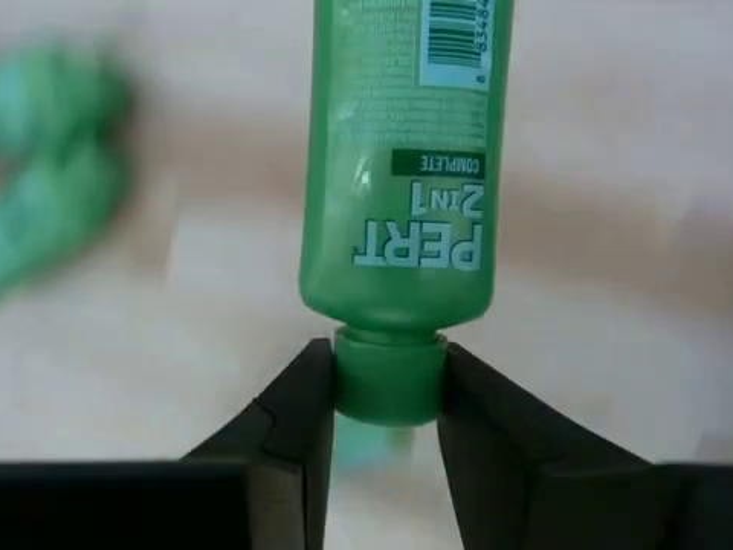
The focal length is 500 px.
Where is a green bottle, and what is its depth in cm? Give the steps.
Position in the image: (402, 184)
Edge pixels: (304, 224), (496, 234)
Size in the image = √((496 - 304)² + (234 - 224)²) = 192 px
Real size ≈ 3.4 cm
Distance = focal length · real size / size in the image = 500 · 3.4 / 192 = 8.9 cm
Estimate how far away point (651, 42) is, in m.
0.161
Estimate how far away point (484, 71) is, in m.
0.082
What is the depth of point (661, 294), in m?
0.183
